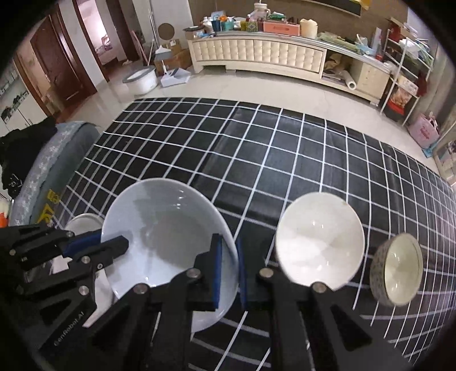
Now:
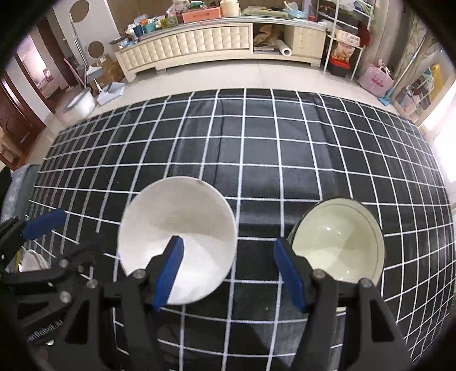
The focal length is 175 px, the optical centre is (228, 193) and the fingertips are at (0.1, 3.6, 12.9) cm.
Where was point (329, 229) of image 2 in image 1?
[394, 255]
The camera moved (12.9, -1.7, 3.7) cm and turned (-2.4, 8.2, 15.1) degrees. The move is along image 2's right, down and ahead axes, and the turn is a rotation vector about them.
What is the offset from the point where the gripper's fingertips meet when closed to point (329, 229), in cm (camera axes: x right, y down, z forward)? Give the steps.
Match in image 1: (394, 255)
Lens distortion: too large to triangulate
Estimated depth ≈ 14.9 cm
Right of the camera ≈ 10.1 cm
Down from the camera ≈ 3.5 cm
From the fingertips = (right, down, depth) − fingertips = (10.1, 3.5, 14.9) − (0.1, 3.6, 12.9) = (10.0, -0.1, 2.0) cm
Between the fingers? no
